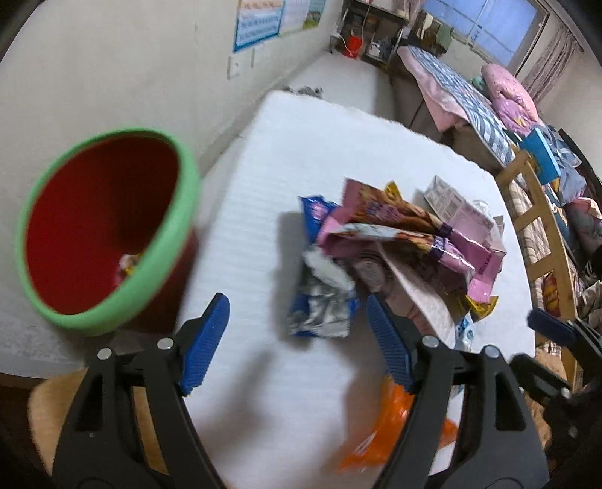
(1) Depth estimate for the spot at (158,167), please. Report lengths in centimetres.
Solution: The camera is 25.1 centimetres from the spot at (158,167).
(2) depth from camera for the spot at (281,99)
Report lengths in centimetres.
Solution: Depth: 32.8 centimetres.
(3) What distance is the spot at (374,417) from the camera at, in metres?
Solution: Approximately 0.148 metres.
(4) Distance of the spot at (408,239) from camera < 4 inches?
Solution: No.
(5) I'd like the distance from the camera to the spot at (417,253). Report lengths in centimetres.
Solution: 14.6 centimetres, roughly.
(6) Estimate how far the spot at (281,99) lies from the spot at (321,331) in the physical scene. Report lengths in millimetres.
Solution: The distance is about 342 millimetres.
